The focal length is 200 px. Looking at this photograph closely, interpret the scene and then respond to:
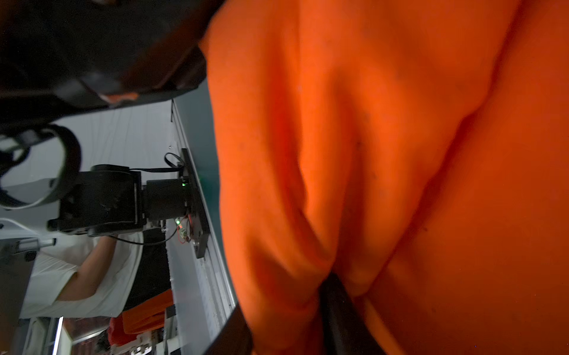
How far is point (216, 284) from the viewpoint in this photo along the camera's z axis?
0.833 ft

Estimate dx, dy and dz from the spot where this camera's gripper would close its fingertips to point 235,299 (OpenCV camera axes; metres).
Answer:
(-0.054, 0.072, 0.116)

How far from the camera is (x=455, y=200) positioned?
0.060m

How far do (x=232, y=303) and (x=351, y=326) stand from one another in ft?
0.619

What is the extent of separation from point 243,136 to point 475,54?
0.203 feet

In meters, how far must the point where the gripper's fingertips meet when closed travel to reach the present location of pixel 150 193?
0.287

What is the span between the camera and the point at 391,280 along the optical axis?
0.079m

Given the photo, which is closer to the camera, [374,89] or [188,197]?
[374,89]

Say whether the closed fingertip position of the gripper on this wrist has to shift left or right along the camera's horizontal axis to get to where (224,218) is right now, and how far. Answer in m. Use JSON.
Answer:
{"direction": "left", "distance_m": 0.022}

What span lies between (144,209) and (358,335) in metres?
0.324

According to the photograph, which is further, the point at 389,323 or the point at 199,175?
the point at 199,175

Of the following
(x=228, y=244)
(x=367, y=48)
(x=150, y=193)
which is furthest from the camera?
(x=150, y=193)

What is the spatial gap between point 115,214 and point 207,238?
4.70 inches

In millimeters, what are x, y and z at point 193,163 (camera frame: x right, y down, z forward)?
(-156, -20, 337)

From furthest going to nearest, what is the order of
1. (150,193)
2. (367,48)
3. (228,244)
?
(150,193), (228,244), (367,48)

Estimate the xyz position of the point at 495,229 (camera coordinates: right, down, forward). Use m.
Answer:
(0.057, 0.014, 0.054)

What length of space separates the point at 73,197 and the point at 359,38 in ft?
1.075

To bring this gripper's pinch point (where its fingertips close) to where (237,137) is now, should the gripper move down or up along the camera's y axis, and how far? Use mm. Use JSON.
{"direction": "up", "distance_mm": 62}

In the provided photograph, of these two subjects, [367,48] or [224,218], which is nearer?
[367,48]

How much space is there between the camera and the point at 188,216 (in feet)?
1.070

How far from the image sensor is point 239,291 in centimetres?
6.7

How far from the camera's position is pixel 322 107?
5.3 centimetres

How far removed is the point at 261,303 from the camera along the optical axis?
63 mm

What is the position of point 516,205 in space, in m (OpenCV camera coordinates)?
(0.058, 0.007, 0.049)

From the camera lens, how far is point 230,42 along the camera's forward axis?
5.6 cm

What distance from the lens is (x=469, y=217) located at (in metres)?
0.058

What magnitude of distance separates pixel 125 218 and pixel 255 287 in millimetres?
288
